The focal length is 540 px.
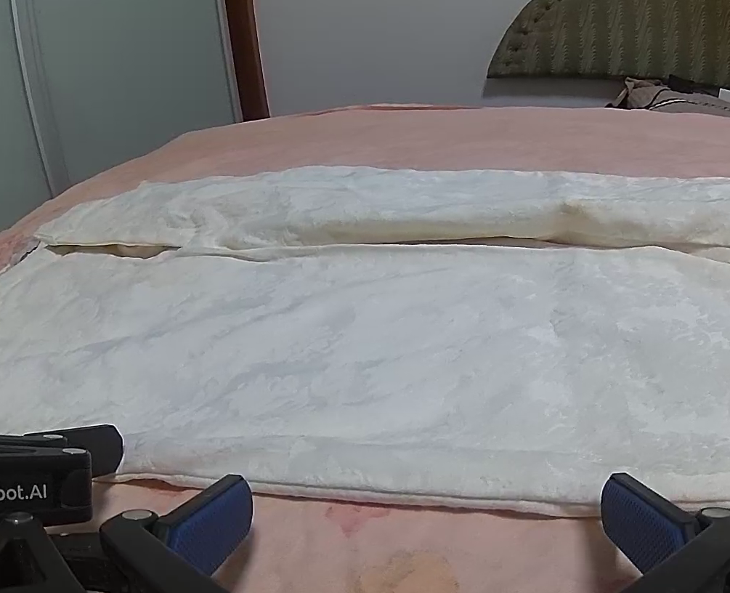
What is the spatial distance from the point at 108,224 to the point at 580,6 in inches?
52.28

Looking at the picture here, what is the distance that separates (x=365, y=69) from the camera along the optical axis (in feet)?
5.158

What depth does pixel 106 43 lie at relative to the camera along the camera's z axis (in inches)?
44.65

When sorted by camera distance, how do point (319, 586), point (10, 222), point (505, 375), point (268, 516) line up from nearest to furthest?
point (319, 586), point (268, 516), point (505, 375), point (10, 222)

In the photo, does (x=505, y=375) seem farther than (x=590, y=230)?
No

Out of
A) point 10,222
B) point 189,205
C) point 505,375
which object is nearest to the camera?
point 505,375

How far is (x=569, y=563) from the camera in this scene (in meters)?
0.140

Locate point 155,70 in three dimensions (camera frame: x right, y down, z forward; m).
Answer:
(-0.581, -0.624, 1.323)

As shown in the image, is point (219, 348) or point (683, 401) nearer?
point (683, 401)

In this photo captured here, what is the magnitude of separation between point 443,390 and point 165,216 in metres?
0.294

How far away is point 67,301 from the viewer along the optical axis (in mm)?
375

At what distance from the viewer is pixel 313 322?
0.941ft

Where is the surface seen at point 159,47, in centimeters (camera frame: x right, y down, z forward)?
(-58.0, -69.3, 131.9)

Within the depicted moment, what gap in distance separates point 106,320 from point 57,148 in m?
0.946

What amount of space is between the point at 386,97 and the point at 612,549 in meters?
1.606

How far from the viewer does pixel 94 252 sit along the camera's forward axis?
0.445 metres

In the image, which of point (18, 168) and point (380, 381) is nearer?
point (380, 381)

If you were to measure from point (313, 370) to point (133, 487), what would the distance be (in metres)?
0.100

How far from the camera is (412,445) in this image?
200mm

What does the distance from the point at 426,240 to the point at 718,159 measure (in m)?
0.388

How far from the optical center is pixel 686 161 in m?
0.485

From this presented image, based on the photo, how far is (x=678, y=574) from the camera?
63 mm

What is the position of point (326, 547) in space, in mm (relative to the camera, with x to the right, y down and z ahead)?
(-14, 81, 163)
